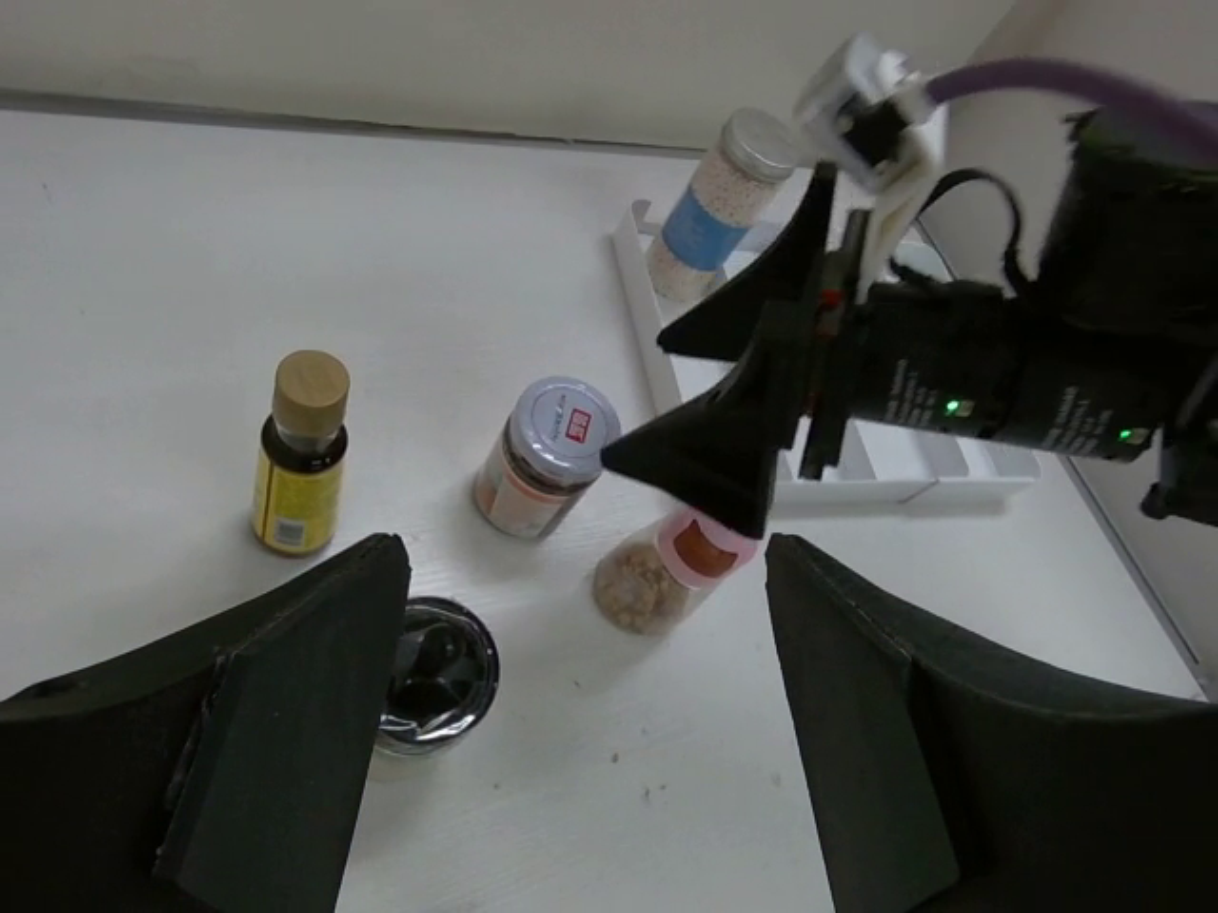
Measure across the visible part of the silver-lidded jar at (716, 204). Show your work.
Real size ≈ 5.4 cm
Edges: (688, 186), (750, 227)
Size in pixels = sqrt((750 - 688)^2 + (227 - 186)^2) = 74 px
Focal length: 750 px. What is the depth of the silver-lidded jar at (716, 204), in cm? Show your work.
Depth = focal length * real size / size in pixels = 750 * 5.4 / 74 = 54.7 cm
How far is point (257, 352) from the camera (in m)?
0.45
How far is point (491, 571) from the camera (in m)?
0.45
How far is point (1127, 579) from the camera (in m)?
0.70
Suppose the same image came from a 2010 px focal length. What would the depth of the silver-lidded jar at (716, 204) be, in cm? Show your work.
Depth = focal length * real size / size in pixels = 2010 * 5.4 / 74 = 146.7 cm
